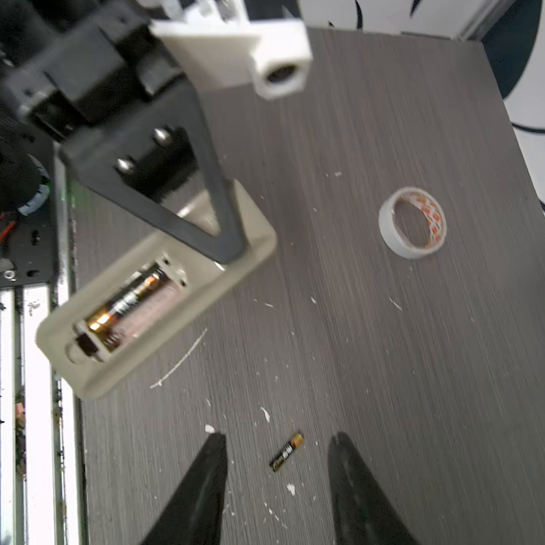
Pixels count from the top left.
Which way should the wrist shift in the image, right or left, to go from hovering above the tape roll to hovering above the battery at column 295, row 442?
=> left
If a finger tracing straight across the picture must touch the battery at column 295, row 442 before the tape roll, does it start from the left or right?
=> left
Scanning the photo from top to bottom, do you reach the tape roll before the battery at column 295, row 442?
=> yes
